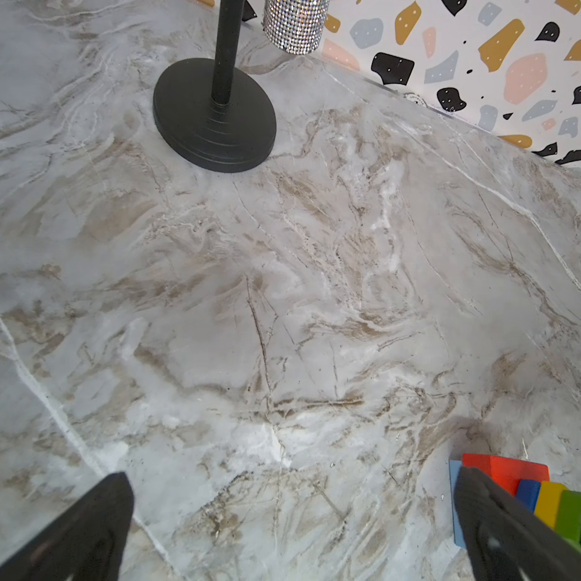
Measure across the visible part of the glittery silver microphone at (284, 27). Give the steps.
True size ≈ 3.9 cm
Edge pixels: (263, 27), (323, 27)
Size in pixels = 323 − 263 = 60 px
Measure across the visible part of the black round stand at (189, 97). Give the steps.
True size ≈ 10.3 cm
Edge pixels: (153, 108), (253, 80)
Size in pixels = √((253 − 153)² + (108 − 80)²) = 104 px
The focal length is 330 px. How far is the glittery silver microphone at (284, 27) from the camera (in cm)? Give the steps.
Depth = focal length × true size ÷ size in pixels = 330 × 3.9 ÷ 60 = 21.4 cm
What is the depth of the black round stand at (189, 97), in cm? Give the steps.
Depth = focal length × true size ÷ size in pixels = 330 × 10.3 ÷ 104 = 32.7 cm
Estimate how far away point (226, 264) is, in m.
0.277
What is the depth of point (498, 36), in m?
0.400
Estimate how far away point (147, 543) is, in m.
0.203
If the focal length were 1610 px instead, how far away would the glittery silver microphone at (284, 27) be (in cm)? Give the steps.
Depth = focal length × true size ÷ size in pixels = 1610 × 3.9 ÷ 60 = 104.7 cm
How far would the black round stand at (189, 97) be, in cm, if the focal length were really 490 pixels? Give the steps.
Depth = focal length × true size ÷ size in pixels = 490 × 10.3 ÷ 104 = 48.5 cm
